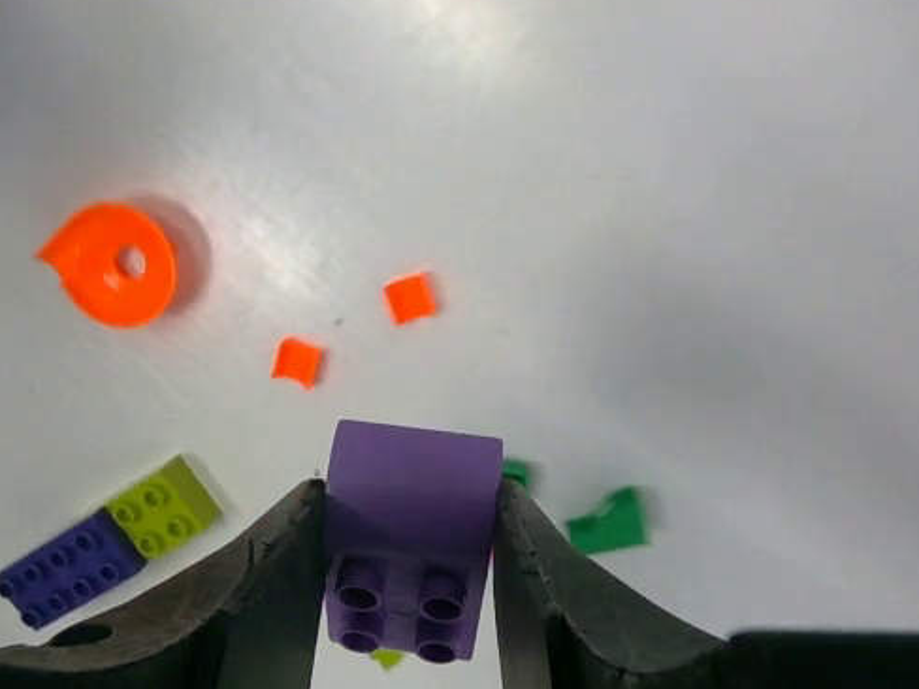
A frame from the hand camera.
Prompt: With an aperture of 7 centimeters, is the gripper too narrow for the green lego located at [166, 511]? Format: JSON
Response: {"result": false}

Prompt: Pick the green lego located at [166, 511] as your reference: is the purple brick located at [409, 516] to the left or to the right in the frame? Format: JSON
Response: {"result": "right"}

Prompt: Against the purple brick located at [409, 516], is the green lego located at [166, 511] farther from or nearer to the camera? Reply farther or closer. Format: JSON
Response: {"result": "farther"}

